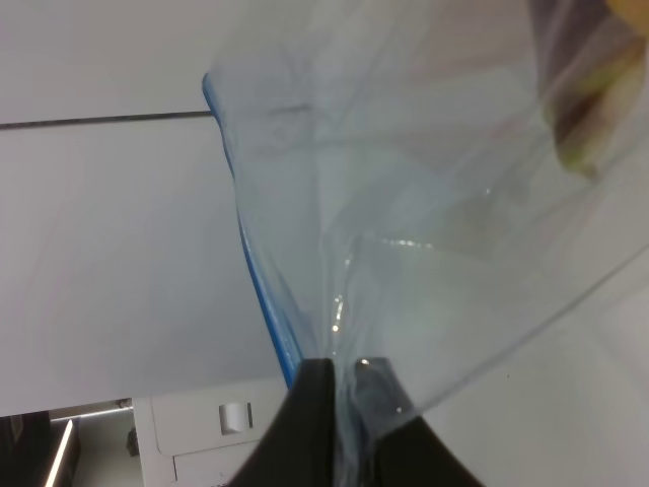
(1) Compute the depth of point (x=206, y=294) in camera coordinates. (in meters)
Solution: 0.830 meters
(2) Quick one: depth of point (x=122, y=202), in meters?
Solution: 0.748 meters
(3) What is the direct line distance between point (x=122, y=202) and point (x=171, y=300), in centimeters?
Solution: 15.4 centimeters
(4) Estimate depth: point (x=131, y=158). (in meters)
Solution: 0.730 meters
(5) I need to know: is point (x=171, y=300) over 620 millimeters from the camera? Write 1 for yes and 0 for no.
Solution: 1
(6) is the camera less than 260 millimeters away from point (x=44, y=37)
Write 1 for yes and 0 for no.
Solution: 0
